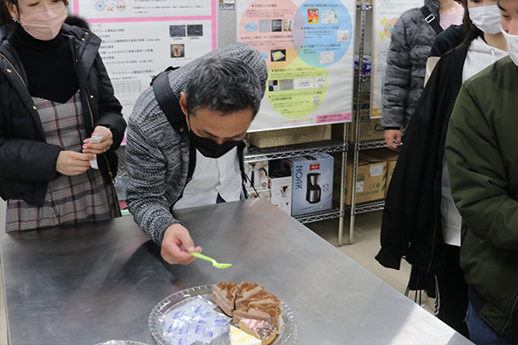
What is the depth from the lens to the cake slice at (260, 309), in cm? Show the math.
Opposite edges: (233, 311), (281, 310)
True span parallel to the image plane ≈ 11.0 cm
Apparent span = √((281 - 233)² + (311 - 310)²) = 48 px
Focal length ≈ 510 px
Distance from the camera = focal length × true span / apparent span = 510 × 11.0 / 48 = 116.9 cm
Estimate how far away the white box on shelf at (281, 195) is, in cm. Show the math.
Opposite edges: (288, 176), (288, 214)
True span parallel to the image plane ≈ 26.1 cm
Apparent span = 214 - 176 = 38 px
Distance from the camera = focal length × true span / apparent span = 510 × 26.1 / 38 = 350.3 cm
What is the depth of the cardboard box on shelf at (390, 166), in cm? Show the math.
Opposite edges: (369, 150), (385, 195)
True span parallel to the image plane ≈ 36.6 cm
Apparent span = √((385 - 369)² + (195 - 150)²) = 48 px
Distance from the camera = focal length × true span / apparent span = 510 × 36.6 / 48 = 388.9 cm
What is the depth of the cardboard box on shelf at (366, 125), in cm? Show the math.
Opposite edges: (348, 130), (383, 130)
True span parallel to the image plane ≈ 25.3 cm
Apparent span = 383 - 348 = 35 px
Distance from the camera = focal length × true span / apparent span = 510 × 25.3 / 35 = 368.7 cm
